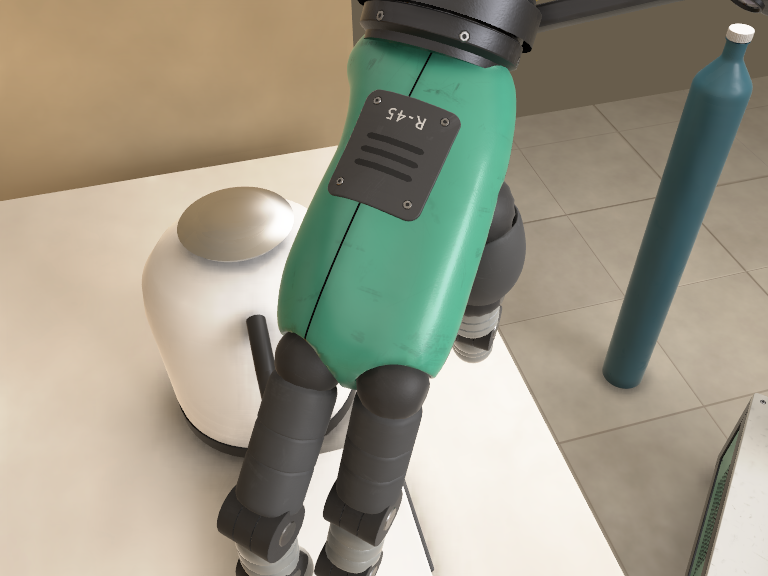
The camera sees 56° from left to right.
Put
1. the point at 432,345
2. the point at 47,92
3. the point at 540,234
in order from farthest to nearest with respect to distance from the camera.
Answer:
the point at 540,234, the point at 47,92, the point at 432,345

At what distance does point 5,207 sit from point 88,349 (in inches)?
12.98

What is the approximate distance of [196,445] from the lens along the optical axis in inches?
29.07

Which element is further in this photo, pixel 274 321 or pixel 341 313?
pixel 274 321

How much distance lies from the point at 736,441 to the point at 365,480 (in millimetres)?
1450

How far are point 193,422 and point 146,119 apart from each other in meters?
0.69

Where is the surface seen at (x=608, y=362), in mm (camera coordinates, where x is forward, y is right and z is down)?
(1854, 577, 191)

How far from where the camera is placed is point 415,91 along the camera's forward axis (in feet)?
0.79

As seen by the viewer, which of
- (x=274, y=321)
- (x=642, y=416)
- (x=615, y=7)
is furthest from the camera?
(x=642, y=416)

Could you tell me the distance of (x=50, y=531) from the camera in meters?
0.67

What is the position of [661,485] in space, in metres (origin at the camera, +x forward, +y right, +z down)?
(1.676, 0.645, 0.459)

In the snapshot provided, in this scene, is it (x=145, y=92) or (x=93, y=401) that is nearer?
(x=93, y=401)

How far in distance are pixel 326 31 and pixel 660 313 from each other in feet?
3.27

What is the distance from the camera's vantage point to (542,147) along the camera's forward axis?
8.722 ft

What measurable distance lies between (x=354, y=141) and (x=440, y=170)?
3.2 cm

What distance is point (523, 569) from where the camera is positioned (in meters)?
0.64

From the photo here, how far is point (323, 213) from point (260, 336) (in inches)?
13.47

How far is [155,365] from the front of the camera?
2.670 ft

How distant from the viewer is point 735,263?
2.20 metres

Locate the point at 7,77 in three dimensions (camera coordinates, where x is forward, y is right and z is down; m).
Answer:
(1.115, -0.582, -0.325)

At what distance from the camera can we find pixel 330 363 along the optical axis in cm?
22.8

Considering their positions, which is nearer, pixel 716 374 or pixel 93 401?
pixel 93 401

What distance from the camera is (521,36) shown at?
0.799ft
